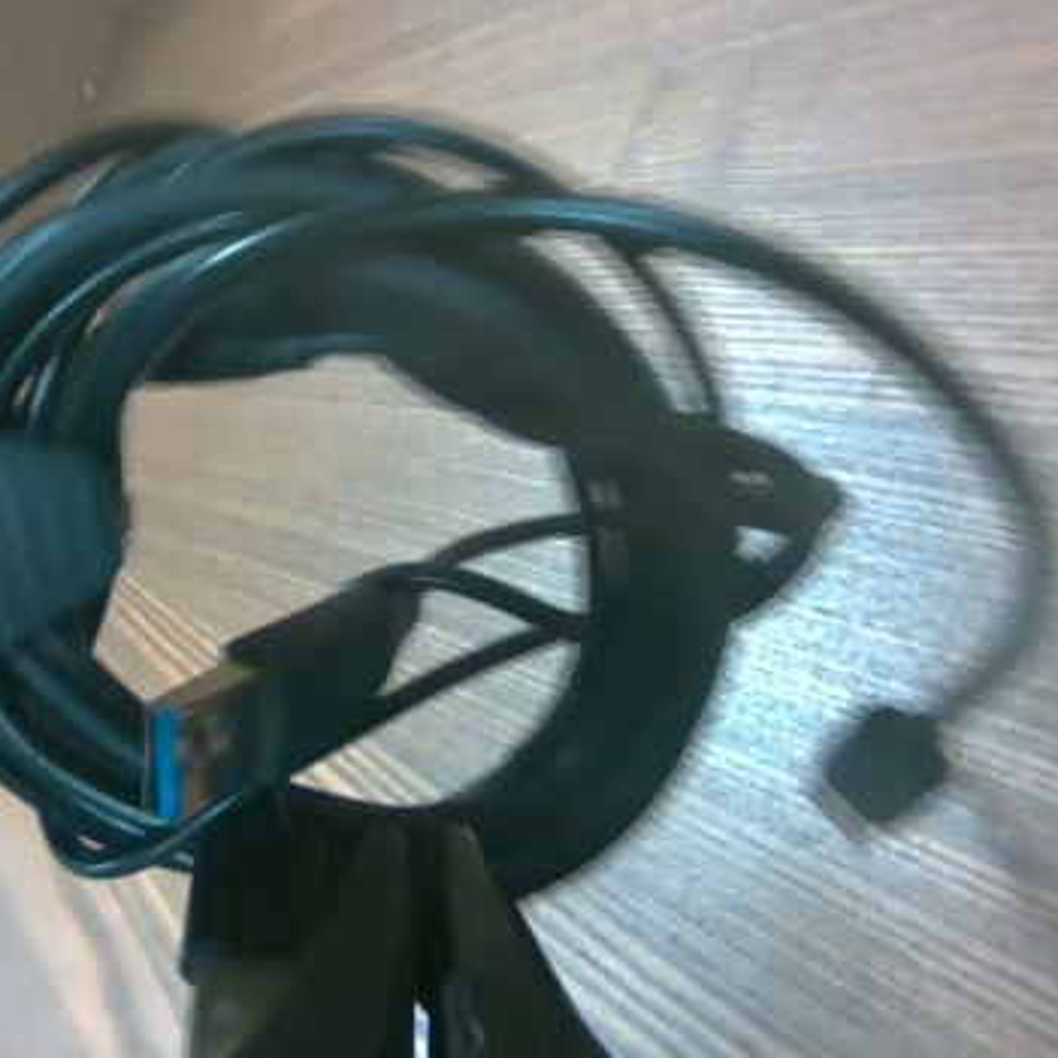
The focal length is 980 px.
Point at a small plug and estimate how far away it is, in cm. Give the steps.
Position in the image: (890, 769)
Edge pixels: (832, 820), (933, 720)
Span in the image = sqrt((933 - 832)**2 + (820 - 720)**2) = 142 px
Physical span ~ 2.7 cm
Distance from the camera = focal length * physical span / span in the image = 980 * 2.7 / 142 = 18.6 cm
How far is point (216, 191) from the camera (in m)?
0.098
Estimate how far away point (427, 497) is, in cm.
31.0
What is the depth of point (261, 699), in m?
0.108
